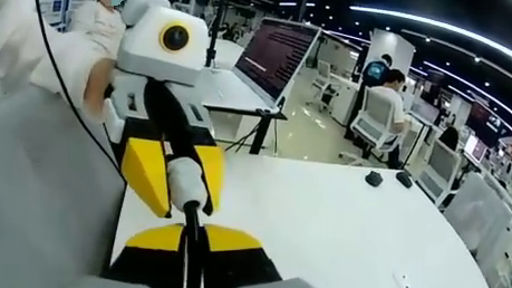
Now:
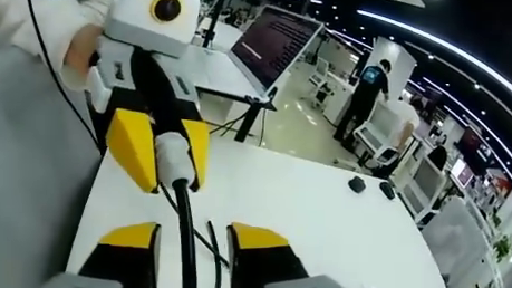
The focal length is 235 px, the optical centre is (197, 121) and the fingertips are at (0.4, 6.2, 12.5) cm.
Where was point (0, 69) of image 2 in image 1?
[21, 107]
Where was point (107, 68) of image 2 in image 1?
[121, 100]
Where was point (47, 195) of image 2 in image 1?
[77, 227]
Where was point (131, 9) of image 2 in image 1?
[141, 41]
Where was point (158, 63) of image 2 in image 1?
[172, 91]
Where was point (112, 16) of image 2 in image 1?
[123, 49]
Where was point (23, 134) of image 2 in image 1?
[49, 169]
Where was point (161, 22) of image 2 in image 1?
[171, 52]
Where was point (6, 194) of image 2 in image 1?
[37, 229]
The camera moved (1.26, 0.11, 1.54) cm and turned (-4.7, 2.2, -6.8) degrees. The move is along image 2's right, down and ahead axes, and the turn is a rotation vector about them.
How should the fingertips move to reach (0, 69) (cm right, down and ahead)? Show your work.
Match in image 1: (21, 107)
Lens distortion: too large to triangulate
Depth: about 18.9 cm
Right of the camera: about -21.9 cm
Down from the camera: about -5.7 cm
From the fingertips = (right, down, depth) - fingertips = (-21.9, -5.7, 18.9) - (0.4, 6.2, 12.5) = (-22.3, -11.9, 6.4) cm
Would the fingertips close on that exact spot? no
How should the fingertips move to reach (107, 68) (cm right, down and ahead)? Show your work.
Match in image 1: (121, 100)
Lens distortion: too large to triangulate
Depth: about 14.8 cm
Right of the camera: about -6.1 cm
Down from the camera: about -3.5 cm
From the fingertips = (right, down, depth) - fingertips = (-6.1, -3.5, 14.8) - (0.4, 6.2, 12.5) = (-6.5, -9.7, 2.3) cm
Would the fingertips close on that exact spot? no
